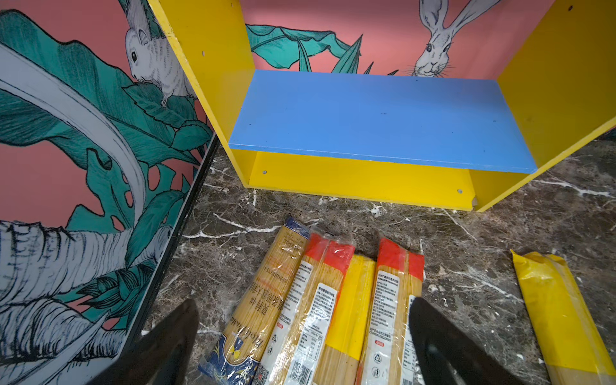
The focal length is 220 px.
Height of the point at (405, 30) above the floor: 19.5cm
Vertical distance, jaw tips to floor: 31.4cm
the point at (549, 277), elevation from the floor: 3.1cm
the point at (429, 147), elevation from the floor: 14.4cm
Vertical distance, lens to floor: 42.1cm
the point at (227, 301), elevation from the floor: 0.0cm
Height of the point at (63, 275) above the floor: 12.5cm
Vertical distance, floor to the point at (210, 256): 0.0cm
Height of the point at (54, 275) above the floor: 13.6cm
